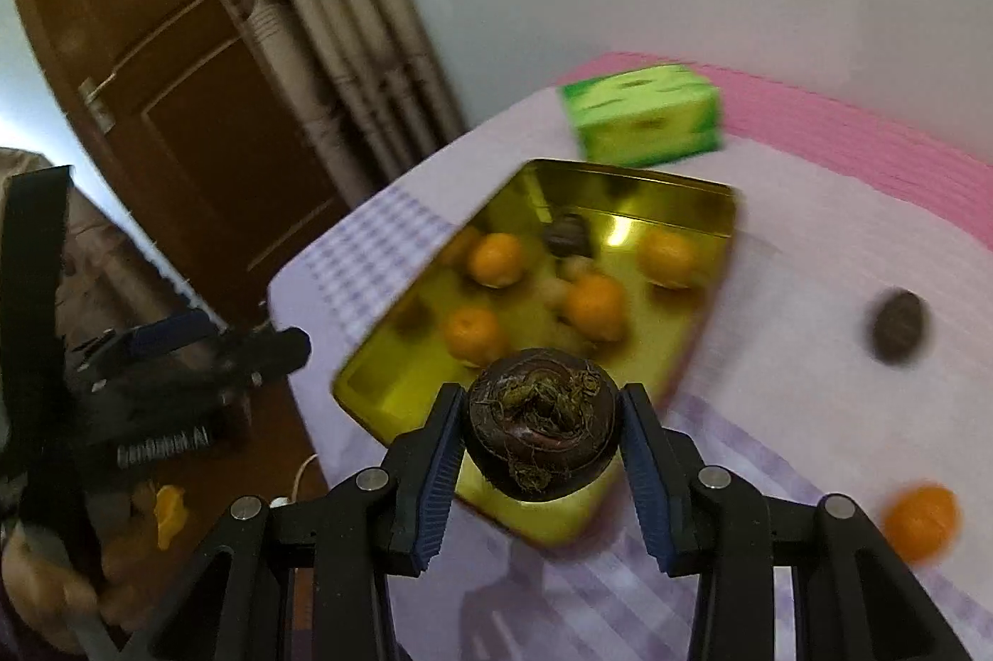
For the pink strip to get to the gold metal tray at (387,385), it must be dragged across the image to the left.
Relative to the pink strip, the dark brown round fruit at (541,427) in camera depth is closer.
The dark brown round fruit at (541,427), compared to the pink strip, appears on the left side in the image.
The gold metal tray at (387,385), as compared with the green tissue box at (648,116), is found further to the left in the image.
the depth move for the dark brown round fruit at (541,427) to reach the gold metal tray at (387,385), relative to the camera, is farther
depth from camera, the green tissue box at (648,116) vs the dark brown round fruit at (541,427): farther
